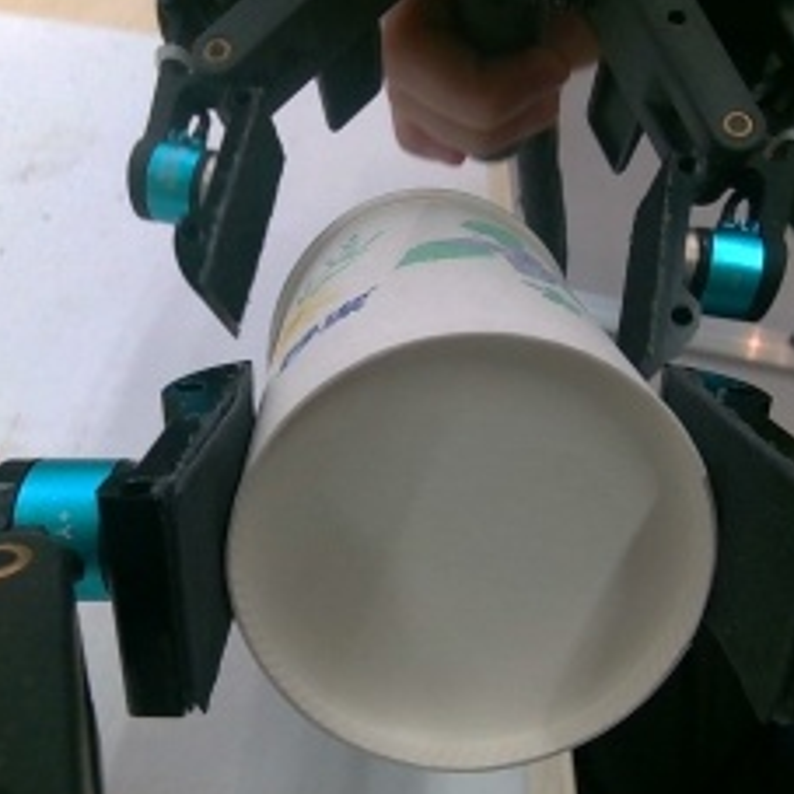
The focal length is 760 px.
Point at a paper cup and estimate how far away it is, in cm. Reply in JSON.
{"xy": [473, 529], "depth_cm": 8.4}
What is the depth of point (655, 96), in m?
0.140
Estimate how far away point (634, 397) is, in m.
0.080
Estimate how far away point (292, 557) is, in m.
0.084
